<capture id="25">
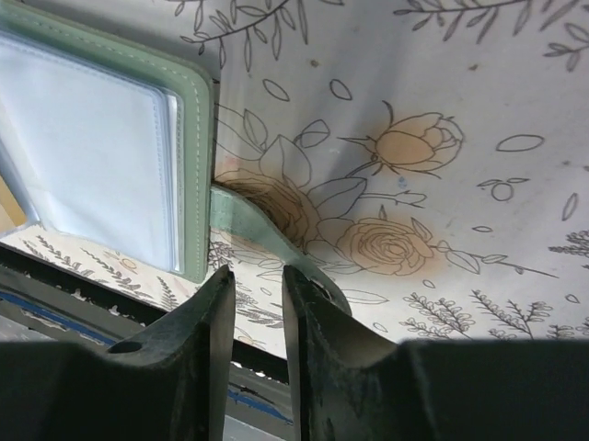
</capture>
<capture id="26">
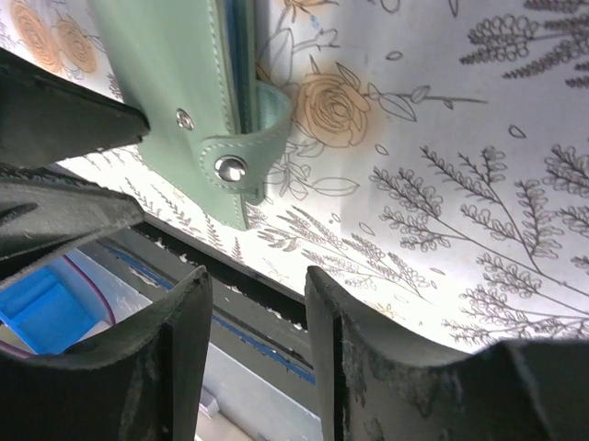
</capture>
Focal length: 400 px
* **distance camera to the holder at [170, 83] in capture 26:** 5.5 inches
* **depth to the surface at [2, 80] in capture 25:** 4.3 inches
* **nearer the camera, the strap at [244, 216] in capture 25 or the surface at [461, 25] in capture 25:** the surface at [461, 25] in capture 25
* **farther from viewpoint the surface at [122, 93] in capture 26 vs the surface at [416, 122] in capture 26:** the surface at [122, 93] in capture 26
